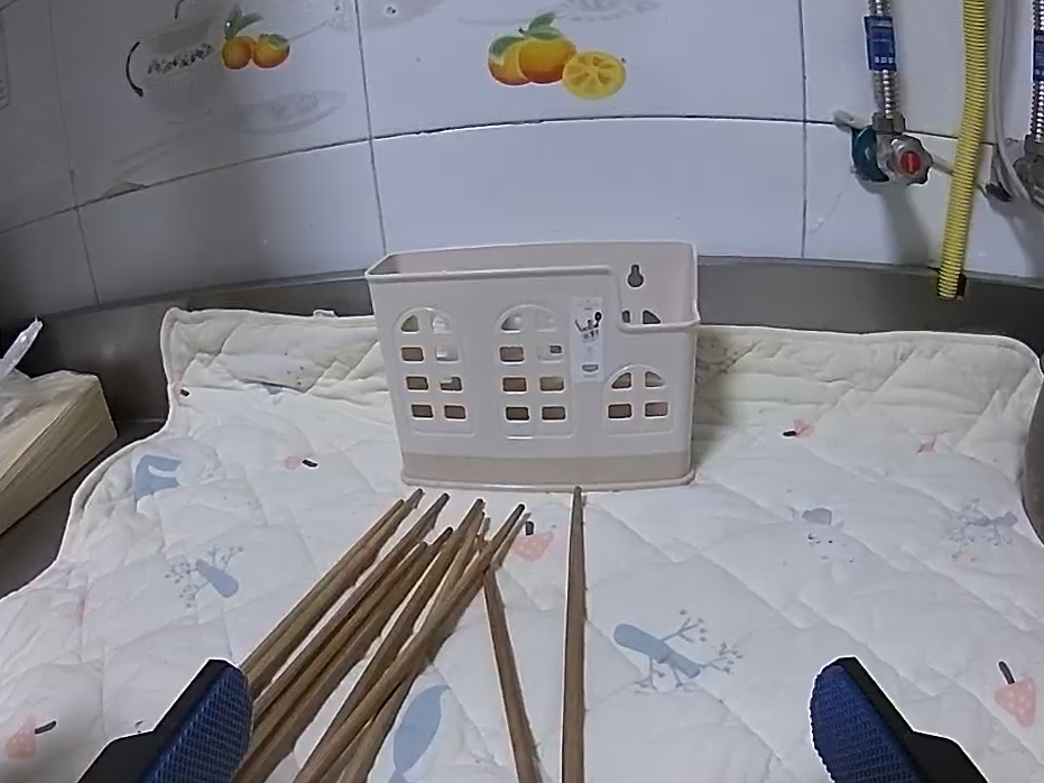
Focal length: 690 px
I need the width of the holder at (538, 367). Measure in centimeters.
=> Approximately 18.5 cm
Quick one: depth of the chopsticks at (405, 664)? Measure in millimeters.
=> Approximately 303 mm
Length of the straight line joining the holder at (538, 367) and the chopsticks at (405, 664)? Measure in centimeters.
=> Approximately 18.4 cm
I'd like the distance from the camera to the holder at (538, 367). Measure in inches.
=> Approximately 15.5 in
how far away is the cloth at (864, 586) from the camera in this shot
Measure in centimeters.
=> Approximately 32.7 cm
